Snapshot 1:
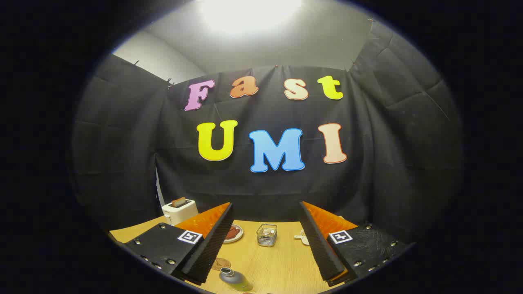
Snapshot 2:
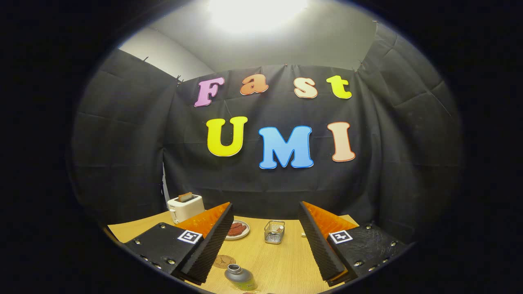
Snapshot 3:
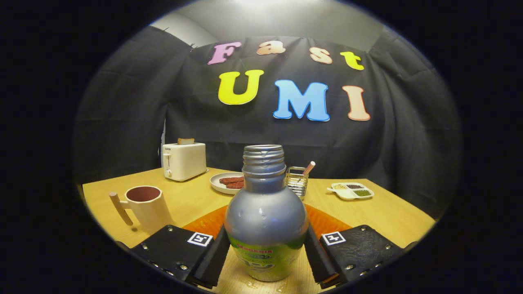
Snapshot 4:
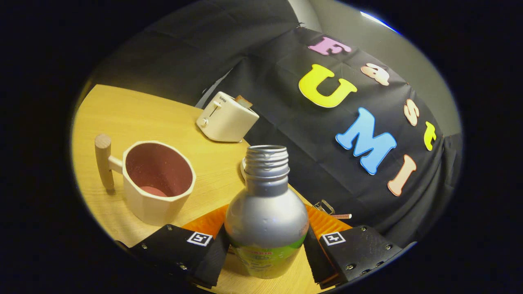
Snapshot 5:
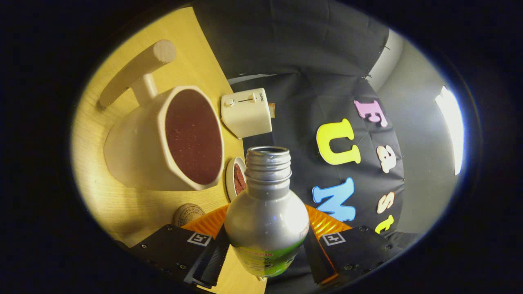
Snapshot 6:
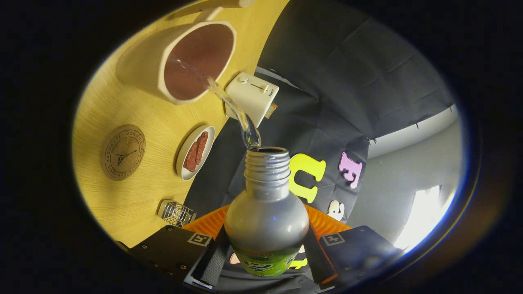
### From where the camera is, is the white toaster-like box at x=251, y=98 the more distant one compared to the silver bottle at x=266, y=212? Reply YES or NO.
YES

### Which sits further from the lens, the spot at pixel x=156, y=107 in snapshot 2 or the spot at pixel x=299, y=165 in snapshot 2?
spot at pixel x=156, y=107 in snapshot 2

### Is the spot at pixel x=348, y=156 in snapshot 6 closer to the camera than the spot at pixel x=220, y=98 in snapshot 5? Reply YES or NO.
NO

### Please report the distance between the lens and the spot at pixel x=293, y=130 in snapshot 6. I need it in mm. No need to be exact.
840

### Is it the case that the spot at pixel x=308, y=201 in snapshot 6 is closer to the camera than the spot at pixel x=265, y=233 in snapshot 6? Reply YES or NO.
NO

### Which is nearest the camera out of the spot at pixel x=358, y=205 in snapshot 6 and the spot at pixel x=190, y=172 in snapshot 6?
spot at pixel x=190, y=172 in snapshot 6

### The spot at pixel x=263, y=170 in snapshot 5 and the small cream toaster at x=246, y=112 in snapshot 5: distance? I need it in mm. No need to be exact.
345

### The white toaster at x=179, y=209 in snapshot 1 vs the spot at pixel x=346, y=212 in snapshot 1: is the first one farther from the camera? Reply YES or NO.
NO

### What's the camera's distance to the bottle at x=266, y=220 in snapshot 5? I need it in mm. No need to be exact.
76

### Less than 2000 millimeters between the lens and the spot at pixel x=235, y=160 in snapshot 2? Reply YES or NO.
YES

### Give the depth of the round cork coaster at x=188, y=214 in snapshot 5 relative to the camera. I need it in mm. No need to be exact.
148

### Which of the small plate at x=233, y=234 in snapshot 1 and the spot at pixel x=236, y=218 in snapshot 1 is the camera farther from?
spot at pixel x=236, y=218 in snapshot 1

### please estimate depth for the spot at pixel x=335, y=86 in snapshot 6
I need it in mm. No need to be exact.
799

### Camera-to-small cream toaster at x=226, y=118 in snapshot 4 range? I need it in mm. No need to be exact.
393

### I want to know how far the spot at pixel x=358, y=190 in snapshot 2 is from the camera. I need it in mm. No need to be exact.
680

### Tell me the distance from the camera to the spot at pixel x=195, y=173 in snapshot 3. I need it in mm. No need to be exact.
507

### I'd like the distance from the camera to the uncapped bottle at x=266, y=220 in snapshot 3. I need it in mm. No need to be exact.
75

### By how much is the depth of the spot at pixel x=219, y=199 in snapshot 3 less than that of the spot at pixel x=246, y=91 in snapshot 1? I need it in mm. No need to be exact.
586

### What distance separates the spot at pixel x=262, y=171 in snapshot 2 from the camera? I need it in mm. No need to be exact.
810

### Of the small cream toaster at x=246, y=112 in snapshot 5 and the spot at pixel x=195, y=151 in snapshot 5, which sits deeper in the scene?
small cream toaster at x=246, y=112 in snapshot 5

